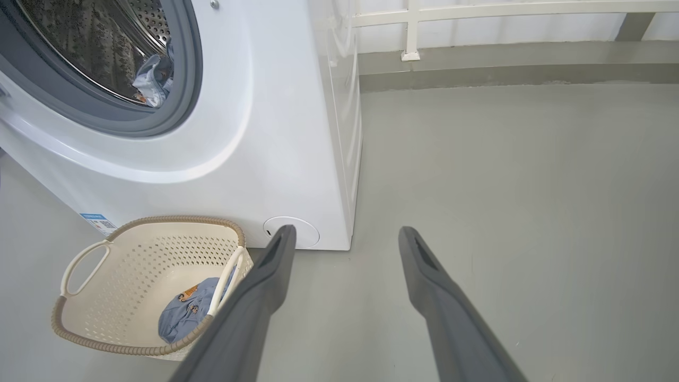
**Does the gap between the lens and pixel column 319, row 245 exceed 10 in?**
yes

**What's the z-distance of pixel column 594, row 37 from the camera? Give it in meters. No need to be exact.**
around 0.97 m

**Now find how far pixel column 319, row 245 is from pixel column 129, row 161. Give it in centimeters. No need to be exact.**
around 35 cm

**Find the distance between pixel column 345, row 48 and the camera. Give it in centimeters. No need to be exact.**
around 41 cm

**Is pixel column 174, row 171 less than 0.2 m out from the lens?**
no

